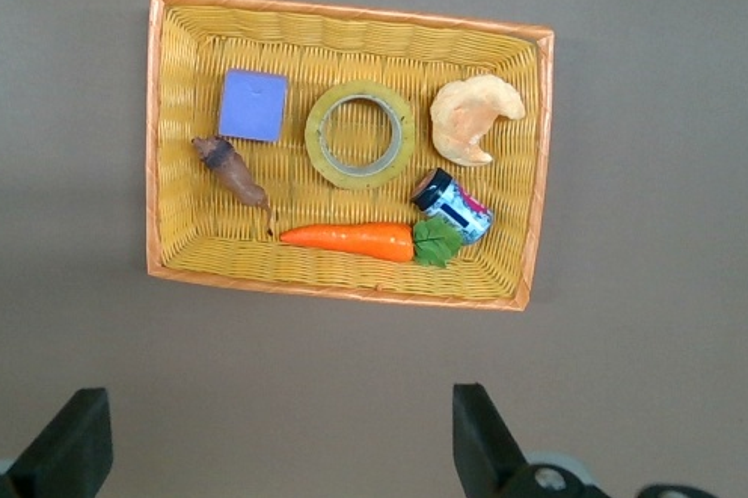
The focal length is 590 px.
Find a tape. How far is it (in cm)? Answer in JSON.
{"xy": [321, 138], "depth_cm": 60.2}
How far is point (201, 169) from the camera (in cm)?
62.6
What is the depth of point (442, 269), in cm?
63.1
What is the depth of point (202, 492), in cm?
67.7
